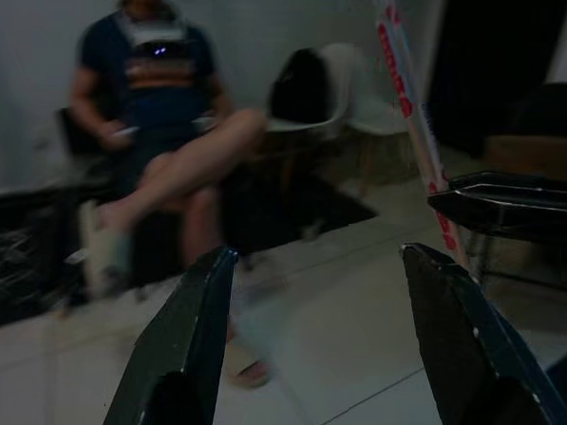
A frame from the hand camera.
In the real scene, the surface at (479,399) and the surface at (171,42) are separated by 1154 millimeters, point to point.
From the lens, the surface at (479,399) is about 68 millimeters away.
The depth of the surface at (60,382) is 920 millimeters.
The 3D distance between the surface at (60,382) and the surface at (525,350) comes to 1098 millimeters.
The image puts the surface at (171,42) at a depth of 1046 millimeters.
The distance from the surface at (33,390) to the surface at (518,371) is 1116 millimeters.
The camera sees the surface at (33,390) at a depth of 902 millimeters.
